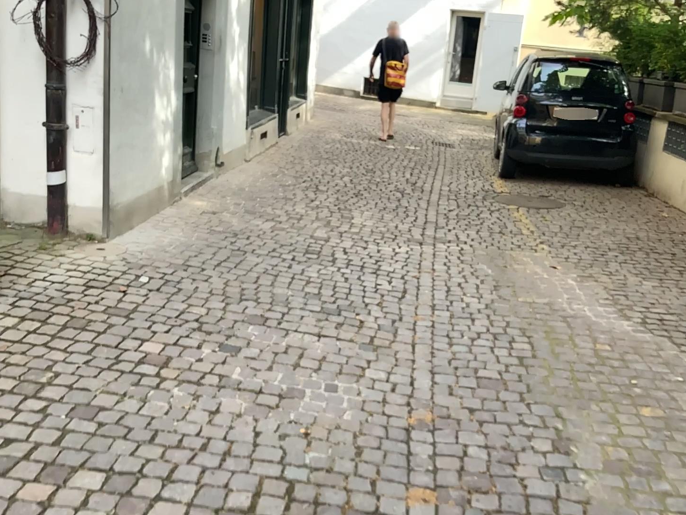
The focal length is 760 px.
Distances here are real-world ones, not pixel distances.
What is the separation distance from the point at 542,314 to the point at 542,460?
1757 millimetres

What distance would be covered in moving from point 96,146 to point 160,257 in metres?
0.80

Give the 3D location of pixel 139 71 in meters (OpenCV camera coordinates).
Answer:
(-1.33, -1.21, 4.99)

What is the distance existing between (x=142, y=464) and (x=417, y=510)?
2.96 ft

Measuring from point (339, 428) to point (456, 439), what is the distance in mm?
450

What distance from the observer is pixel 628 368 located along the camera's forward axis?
3.68 metres

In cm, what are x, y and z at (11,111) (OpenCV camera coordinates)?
(-206, -91, 476)

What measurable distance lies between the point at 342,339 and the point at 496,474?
1.27 metres

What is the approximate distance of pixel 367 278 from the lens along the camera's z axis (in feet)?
15.7

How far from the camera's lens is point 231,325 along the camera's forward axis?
3.77 m

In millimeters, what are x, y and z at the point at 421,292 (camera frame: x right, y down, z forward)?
(478, 217, 4654)

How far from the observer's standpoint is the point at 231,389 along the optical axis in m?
3.09

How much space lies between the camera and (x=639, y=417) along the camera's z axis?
3.15m

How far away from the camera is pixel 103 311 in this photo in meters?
3.73

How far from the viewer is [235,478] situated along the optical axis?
249 cm

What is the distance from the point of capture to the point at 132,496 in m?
2.34

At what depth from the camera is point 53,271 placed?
13.8 feet
